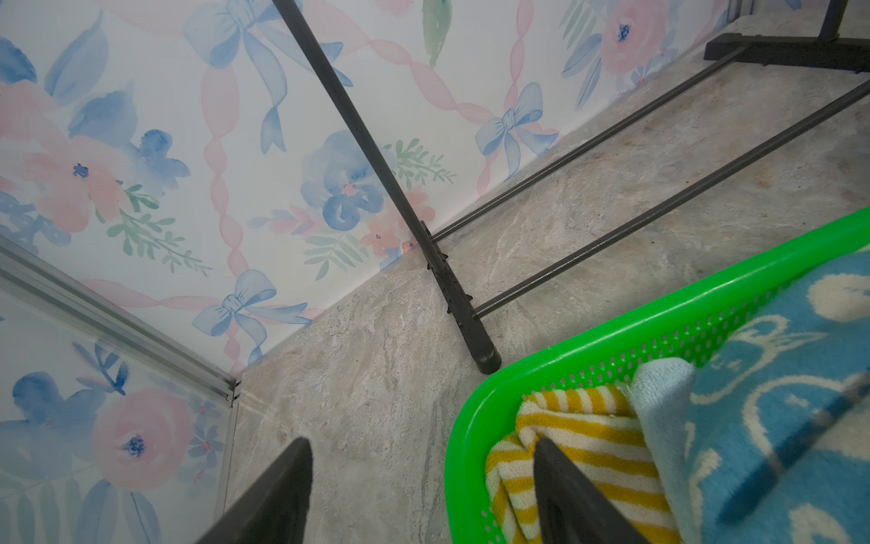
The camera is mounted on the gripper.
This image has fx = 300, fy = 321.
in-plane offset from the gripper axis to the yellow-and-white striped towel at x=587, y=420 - 0.102m to the right, 0.077m down
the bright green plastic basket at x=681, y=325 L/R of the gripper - right
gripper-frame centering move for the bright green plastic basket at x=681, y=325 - 0.166m to the right, 0.029m down
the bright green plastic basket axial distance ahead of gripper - 0.103m
